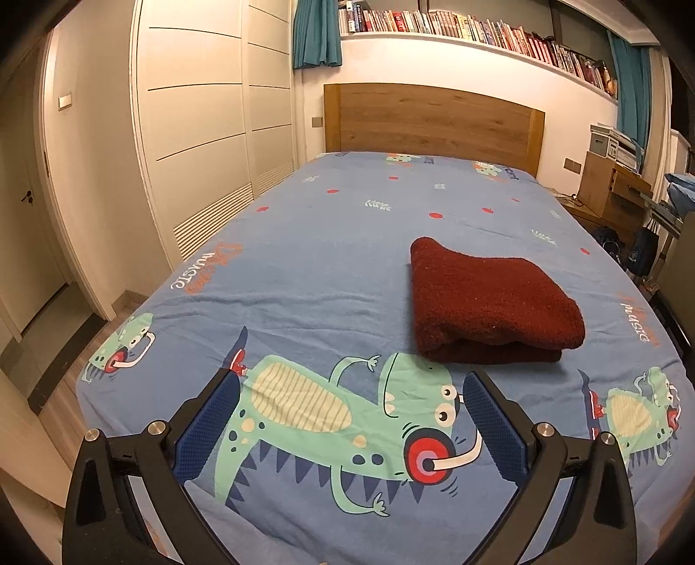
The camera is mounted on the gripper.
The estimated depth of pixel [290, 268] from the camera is 512 mm.
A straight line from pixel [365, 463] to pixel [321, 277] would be 331 mm long.
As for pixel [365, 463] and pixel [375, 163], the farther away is pixel [375, 163].
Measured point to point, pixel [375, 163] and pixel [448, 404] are 1320 mm apart.
